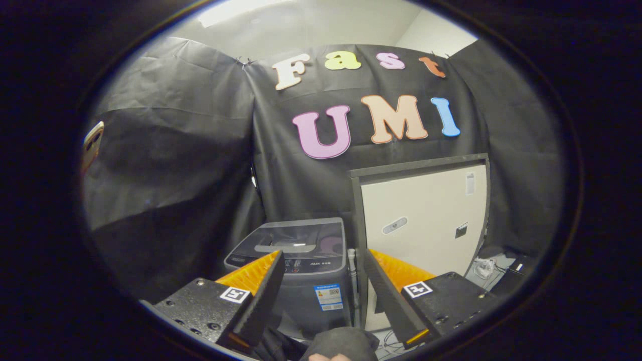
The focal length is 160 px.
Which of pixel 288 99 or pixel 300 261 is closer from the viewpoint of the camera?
pixel 300 261

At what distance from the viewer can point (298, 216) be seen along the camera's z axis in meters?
0.63

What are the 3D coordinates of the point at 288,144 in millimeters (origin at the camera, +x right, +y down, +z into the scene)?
(-141, -187, 602)

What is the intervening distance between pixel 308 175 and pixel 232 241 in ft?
1.37

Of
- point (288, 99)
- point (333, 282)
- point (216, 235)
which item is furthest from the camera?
point (288, 99)

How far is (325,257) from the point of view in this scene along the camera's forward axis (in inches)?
15.05

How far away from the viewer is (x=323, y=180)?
0.61 metres

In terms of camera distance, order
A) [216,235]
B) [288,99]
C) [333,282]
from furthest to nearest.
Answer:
[288,99], [216,235], [333,282]

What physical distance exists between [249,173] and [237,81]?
52.7 centimetres

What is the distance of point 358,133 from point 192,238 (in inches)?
27.22

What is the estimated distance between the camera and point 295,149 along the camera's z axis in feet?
1.98

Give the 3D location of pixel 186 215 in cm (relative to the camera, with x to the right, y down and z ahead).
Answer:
(-40.1, 9.6, 34.4)

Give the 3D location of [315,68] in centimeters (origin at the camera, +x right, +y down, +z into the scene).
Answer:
(-4.1, -58.1, 52.7)

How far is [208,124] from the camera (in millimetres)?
424

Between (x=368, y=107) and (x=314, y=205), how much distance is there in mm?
480

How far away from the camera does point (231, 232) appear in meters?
0.54

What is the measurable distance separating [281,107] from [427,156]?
2.075 ft

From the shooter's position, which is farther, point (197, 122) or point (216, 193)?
point (216, 193)

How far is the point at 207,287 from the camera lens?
61 millimetres

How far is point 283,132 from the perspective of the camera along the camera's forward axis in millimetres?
595

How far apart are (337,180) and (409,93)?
54.4cm

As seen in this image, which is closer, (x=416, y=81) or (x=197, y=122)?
(x=197, y=122)

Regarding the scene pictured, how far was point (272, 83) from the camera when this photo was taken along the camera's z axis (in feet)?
1.81
